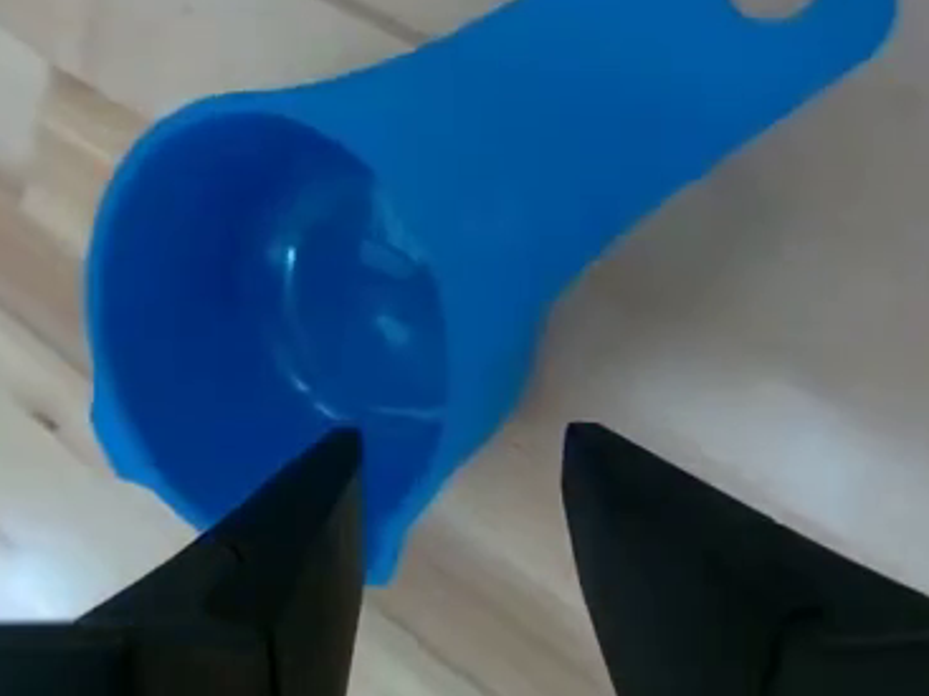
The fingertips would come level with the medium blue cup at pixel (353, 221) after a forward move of 3 in.
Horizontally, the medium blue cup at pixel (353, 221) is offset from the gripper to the left.
